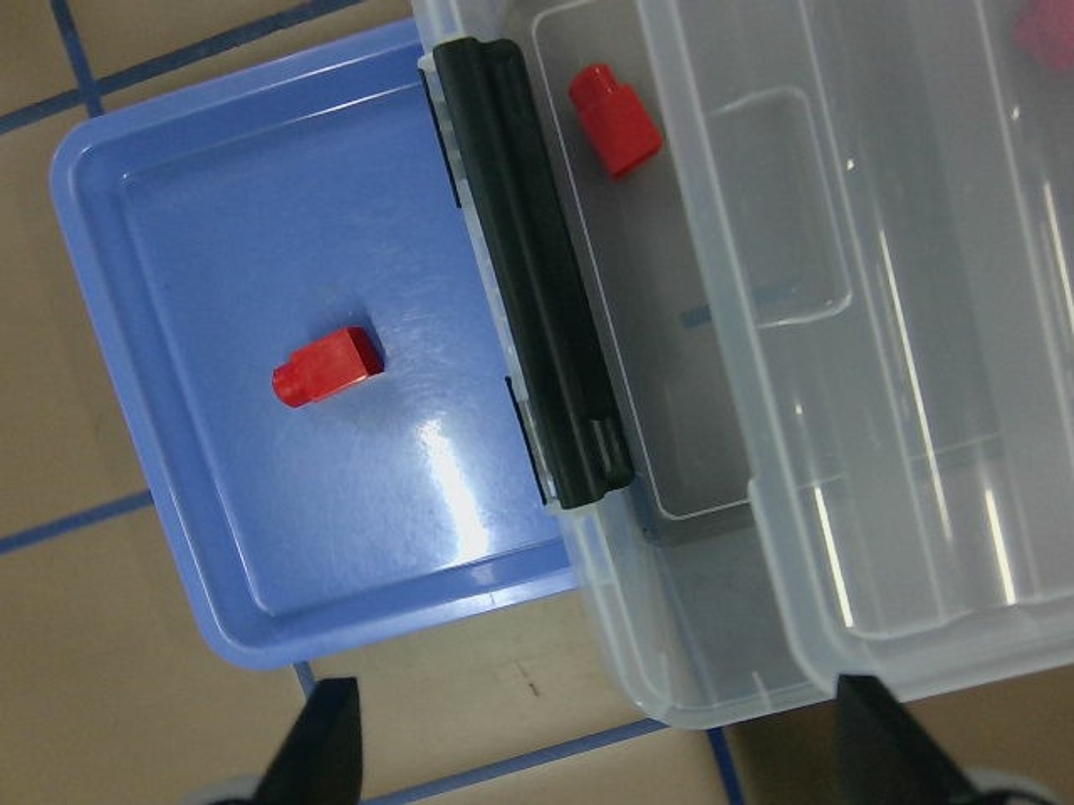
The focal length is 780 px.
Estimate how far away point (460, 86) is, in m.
0.28
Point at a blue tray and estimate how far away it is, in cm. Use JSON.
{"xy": [265, 208], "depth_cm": 46.4}
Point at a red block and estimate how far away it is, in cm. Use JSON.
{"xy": [341, 359], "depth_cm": 44.8}
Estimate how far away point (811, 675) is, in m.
0.31
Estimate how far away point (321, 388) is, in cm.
45.1
